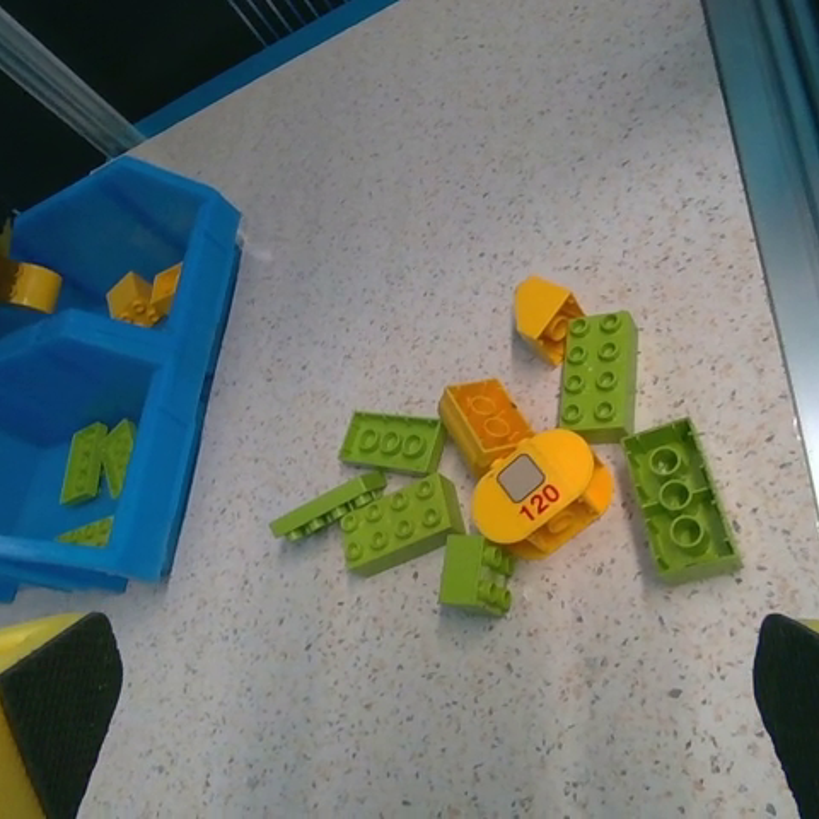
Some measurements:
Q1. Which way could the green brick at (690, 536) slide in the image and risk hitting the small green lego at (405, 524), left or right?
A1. left

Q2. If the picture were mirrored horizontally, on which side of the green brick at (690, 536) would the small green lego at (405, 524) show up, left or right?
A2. right

